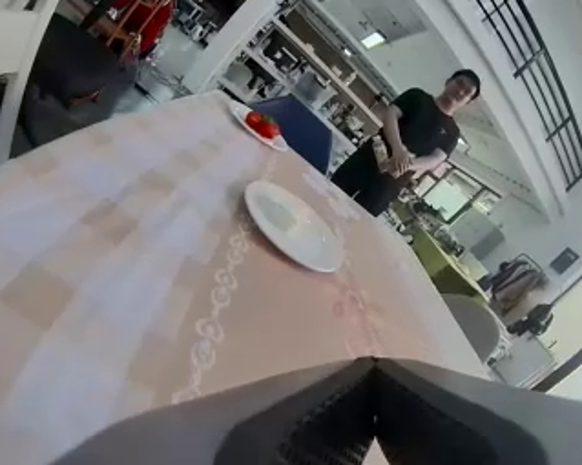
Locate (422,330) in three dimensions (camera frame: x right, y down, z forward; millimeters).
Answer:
(187, 150, 362)

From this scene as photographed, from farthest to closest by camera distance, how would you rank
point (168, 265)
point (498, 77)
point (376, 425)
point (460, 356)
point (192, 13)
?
point (192, 13) → point (498, 77) → point (460, 356) → point (168, 265) → point (376, 425)

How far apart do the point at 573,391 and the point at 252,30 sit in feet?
18.416

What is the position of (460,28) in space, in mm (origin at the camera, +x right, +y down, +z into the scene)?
(1604, -2164, 2068)

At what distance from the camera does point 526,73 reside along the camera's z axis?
2.308m

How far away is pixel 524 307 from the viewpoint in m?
2.769

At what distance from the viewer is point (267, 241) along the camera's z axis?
0.286m

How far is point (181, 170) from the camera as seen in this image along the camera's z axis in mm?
274

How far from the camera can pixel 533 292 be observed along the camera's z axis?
2.752 meters

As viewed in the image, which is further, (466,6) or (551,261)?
(551,261)

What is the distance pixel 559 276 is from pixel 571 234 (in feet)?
2.449

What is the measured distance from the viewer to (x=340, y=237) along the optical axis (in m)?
0.433

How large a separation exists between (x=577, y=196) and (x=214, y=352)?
522.7 centimetres

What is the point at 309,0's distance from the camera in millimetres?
2275

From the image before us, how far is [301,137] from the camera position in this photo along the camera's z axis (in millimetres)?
1045

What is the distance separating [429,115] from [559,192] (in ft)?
11.758

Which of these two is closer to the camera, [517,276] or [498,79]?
[498,79]

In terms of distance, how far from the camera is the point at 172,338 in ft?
0.483

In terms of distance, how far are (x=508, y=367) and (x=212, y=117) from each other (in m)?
4.152

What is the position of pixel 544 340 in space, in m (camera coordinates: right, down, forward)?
(3.313, 1.558, 2.570)

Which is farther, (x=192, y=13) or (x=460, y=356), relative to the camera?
(x=192, y=13)

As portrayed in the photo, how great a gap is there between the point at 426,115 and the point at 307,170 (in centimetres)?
109.8

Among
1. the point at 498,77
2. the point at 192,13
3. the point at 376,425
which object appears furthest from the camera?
the point at 192,13
